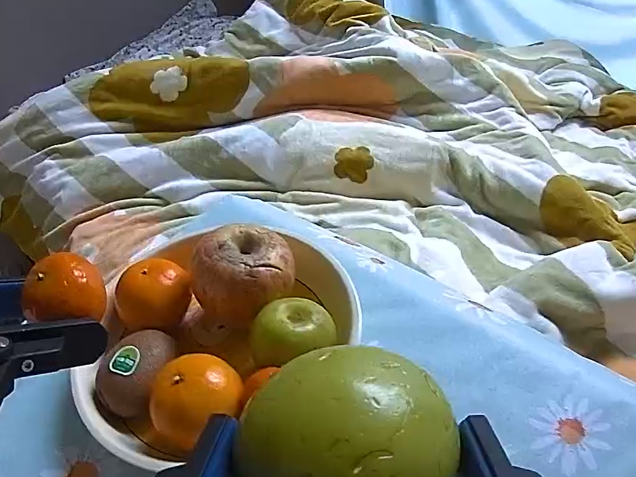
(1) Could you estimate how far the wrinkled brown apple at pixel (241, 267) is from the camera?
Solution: The estimated depth of the wrinkled brown apple at pixel (241, 267) from the camera is 28.8 centimeters.
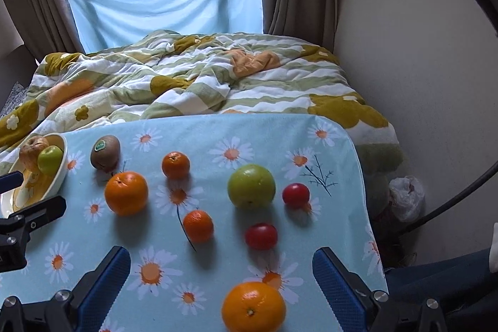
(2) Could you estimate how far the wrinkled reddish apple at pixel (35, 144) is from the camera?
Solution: The estimated depth of the wrinkled reddish apple at pixel (35, 144) from the camera is 28.2 centimeters.
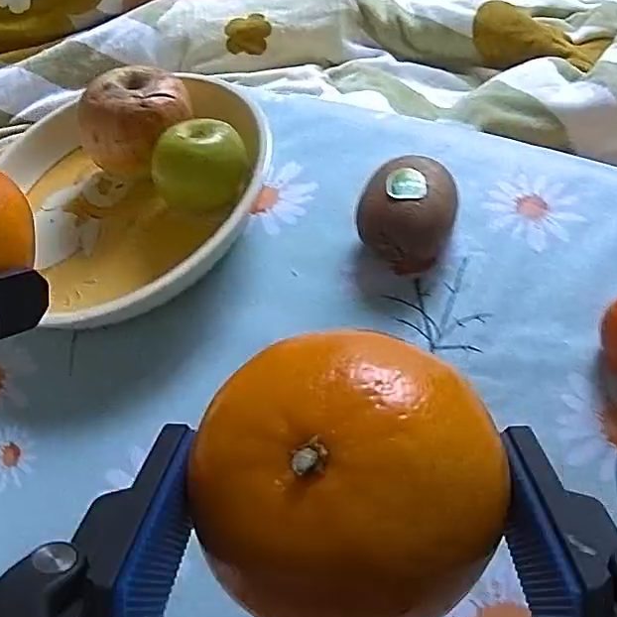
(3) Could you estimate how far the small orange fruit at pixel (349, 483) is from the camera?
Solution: The estimated depth of the small orange fruit at pixel (349, 483) from the camera is 8.5 centimeters.
